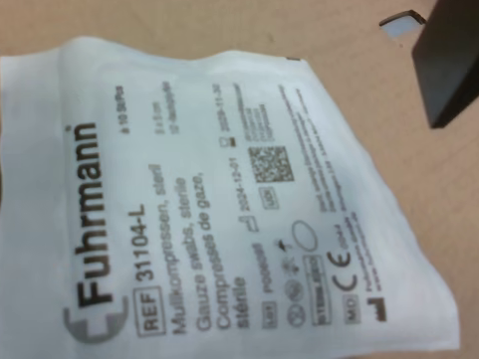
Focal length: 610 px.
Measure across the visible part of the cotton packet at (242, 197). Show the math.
Physical span ≈ 8.3 cm
Opposite edges: (1, 197), (394, 197)
Span in pixels = 394 − 1 = 393 px
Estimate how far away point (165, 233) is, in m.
0.107
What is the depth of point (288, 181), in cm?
12.2
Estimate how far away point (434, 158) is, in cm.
19.2
